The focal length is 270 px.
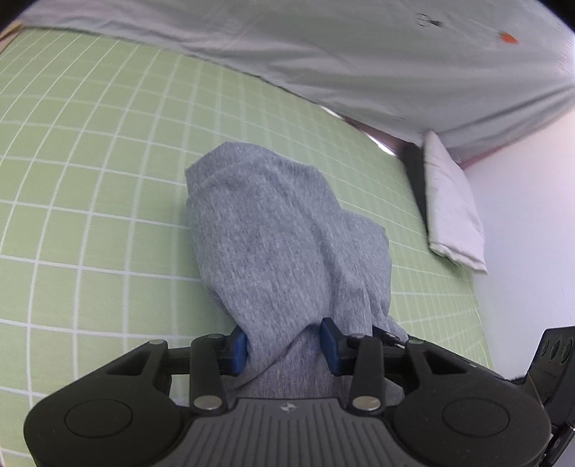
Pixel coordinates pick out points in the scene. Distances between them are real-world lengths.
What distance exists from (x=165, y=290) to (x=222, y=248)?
0.082m

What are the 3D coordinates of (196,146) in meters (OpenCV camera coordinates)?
(-0.096, -0.125, 0.264)

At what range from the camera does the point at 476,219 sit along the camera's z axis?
0.579 meters

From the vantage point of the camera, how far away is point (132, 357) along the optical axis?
79 mm

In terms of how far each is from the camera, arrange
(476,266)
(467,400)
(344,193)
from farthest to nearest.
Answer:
(476,266), (344,193), (467,400)

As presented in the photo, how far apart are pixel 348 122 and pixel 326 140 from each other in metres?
0.159

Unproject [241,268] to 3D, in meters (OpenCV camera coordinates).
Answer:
(-0.022, 0.004, 0.135)

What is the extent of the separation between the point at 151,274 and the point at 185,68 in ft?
1.060

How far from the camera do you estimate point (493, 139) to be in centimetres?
55.5

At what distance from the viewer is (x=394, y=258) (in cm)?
41.3

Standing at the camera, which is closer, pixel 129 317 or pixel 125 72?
pixel 129 317

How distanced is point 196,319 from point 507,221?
2.720ft

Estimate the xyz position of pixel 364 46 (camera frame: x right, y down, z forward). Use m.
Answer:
(0.149, -0.399, 0.366)

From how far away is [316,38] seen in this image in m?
0.355

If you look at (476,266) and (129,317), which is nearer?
(129,317)

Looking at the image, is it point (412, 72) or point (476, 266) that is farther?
point (476, 266)

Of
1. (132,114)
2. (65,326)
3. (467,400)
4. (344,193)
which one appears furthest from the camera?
(344,193)

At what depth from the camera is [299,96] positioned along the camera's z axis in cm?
45.9

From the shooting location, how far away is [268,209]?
14.9 centimetres

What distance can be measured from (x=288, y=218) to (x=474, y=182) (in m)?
0.821

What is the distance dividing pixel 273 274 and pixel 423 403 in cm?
9.7

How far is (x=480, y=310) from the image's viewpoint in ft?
2.062

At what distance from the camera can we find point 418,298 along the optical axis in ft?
1.369
